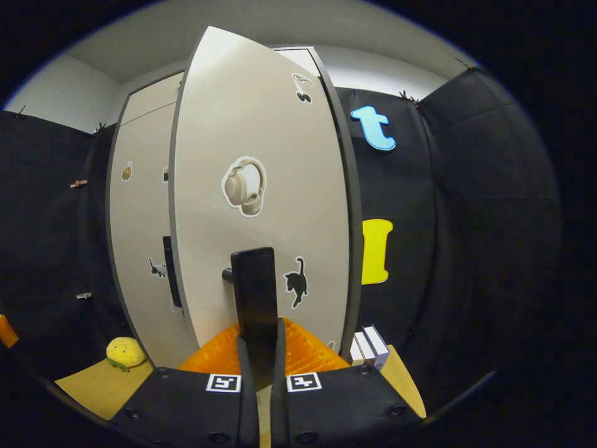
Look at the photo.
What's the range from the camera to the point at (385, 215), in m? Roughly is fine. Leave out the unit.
0.64
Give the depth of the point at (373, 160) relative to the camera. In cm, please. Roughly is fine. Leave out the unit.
63
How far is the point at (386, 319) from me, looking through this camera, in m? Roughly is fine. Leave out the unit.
0.66
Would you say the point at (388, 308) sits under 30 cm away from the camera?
nope
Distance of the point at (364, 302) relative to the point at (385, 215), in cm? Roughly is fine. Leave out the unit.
39
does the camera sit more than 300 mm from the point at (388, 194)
yep
